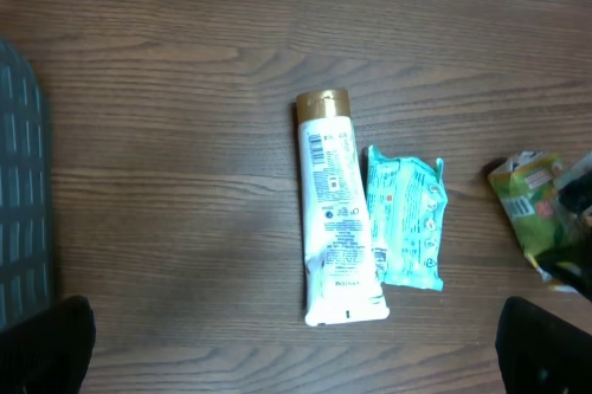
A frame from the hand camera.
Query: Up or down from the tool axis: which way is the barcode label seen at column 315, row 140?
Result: down
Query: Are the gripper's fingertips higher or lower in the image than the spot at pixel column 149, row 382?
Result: higher
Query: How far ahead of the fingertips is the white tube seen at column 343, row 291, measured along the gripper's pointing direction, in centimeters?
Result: approximately 19.2 centimeters
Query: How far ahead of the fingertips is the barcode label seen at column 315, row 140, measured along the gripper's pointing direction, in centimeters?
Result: approximately 24.3 centimeters
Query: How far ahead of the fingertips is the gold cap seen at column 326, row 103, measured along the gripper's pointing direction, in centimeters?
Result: approximately 25.7 centimeters
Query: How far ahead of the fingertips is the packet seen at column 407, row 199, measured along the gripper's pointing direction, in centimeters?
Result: approximately 24.2 centimeters
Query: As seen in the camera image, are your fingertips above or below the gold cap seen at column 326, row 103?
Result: below
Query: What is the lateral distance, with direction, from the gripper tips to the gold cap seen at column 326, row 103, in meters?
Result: right 0.032 meters
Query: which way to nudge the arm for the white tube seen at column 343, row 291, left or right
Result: right
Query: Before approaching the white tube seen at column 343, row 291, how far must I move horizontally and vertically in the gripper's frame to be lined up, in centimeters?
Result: right 4.9 centimeters, down 16.4 centimeters
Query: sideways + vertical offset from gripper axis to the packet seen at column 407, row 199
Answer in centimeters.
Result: right 11.0 centimeters, down 9.9 centimeters
